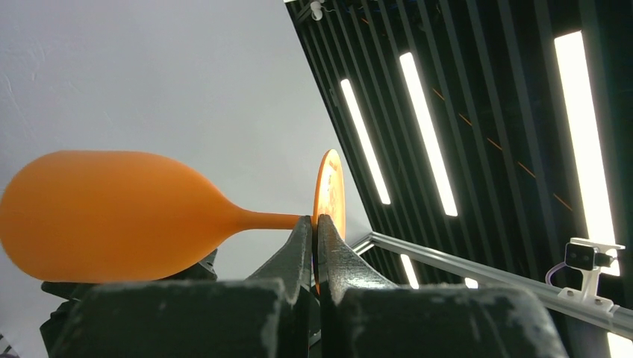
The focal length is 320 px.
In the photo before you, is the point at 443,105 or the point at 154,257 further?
the point at 443,105

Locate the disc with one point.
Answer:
(330, 186)

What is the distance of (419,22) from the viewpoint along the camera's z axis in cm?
194.3

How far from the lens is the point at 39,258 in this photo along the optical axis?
136mm

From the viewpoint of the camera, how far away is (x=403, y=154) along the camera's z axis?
8.268 feet

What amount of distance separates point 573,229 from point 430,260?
4.313 ft

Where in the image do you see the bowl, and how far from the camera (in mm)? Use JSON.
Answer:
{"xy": [112, 212], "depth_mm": 138}

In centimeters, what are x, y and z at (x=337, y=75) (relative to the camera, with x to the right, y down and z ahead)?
(13.7, -89.0, 274.7)

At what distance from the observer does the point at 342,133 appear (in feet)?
9.926

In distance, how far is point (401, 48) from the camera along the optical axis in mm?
2110

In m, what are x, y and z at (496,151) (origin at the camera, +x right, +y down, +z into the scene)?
(1.024, -0.167, 1.885)

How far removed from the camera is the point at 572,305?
54.5cm

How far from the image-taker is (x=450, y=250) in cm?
252.5

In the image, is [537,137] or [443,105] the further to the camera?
[443,105]

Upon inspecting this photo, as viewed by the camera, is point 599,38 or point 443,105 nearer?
point 599,38

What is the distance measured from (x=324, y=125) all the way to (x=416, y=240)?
6.979 ft

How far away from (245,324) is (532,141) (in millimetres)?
1909

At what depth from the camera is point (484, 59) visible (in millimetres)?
1624

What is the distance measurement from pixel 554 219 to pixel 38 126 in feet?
6.838
